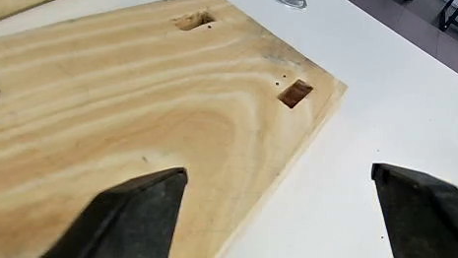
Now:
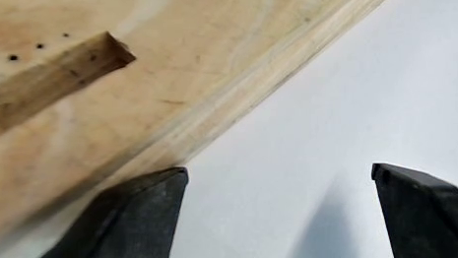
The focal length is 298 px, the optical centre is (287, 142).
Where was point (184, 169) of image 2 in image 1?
on the gripper
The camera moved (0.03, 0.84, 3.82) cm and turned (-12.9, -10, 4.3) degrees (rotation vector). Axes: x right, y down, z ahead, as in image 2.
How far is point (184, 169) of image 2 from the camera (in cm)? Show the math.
In image 1: it moves with the camera, so can't triangulate
Depth by eye ≈ 9.0 cm
